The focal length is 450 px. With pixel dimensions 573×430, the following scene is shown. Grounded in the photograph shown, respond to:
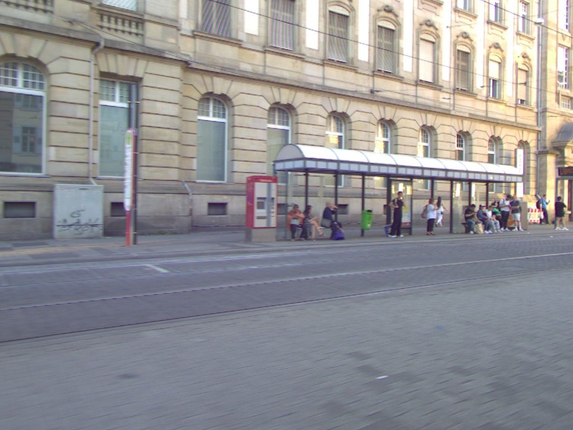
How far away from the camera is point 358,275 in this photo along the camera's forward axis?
8.15 m

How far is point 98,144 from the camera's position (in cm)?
1522

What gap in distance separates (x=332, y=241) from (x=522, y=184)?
80.8 ft

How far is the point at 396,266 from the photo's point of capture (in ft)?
30.6

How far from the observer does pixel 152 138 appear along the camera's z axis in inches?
622

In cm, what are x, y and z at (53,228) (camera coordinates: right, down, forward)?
(-701, 40, 1294)

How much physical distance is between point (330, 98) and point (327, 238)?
1002 centimetres

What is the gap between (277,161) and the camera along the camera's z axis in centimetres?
1467

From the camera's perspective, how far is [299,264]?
361 inches

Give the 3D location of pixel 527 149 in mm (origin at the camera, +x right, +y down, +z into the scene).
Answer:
(16541, -4411, 32844)

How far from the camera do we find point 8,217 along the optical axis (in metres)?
12.7

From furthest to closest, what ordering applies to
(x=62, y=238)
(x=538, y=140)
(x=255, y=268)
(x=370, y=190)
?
(x=538, y=140), (x=370, y=190), (x=62, y=238), (x=255, y=268)

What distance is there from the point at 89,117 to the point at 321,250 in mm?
8867

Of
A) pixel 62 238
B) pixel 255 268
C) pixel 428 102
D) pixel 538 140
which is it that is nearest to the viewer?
pixel 255 268

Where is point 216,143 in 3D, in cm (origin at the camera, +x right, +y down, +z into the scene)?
(-301, -292, 1893)

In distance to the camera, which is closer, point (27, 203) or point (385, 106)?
point (27, 203)

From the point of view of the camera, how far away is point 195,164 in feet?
59.5

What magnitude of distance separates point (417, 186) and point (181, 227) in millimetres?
14664

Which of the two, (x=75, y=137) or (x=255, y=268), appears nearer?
(x=255, y=268)

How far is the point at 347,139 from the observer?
22719 millimetres

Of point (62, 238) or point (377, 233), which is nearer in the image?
point (62, 238)

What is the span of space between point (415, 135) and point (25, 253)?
21.6 meters

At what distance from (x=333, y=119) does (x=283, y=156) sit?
906cm
